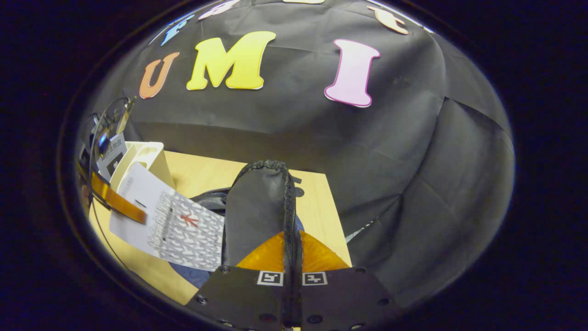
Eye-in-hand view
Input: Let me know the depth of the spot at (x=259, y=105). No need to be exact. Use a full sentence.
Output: From where the picture was taken, the spot at (x=259, y=105) is about 466 mm away.
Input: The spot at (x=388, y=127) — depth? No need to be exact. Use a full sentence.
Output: In this image, the depth of the spot at (x=388, y=127) is roughly 456 mm.
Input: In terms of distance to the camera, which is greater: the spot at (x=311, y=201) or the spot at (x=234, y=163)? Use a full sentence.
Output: Between the spot at (x=311, y=201) and the spot at (x=234, y=163), the more distant from the lens is the spot at (x=234, y=163).
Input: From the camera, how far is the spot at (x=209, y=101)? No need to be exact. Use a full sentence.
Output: In this image, the depth of the spot at (x=209, y=101) is roughly 459 mm.
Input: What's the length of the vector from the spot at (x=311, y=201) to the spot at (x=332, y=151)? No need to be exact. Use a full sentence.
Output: The straight-line distance between the spot at (x=311, y=201) and the spot at (x=332, y=151) is 232 mm.
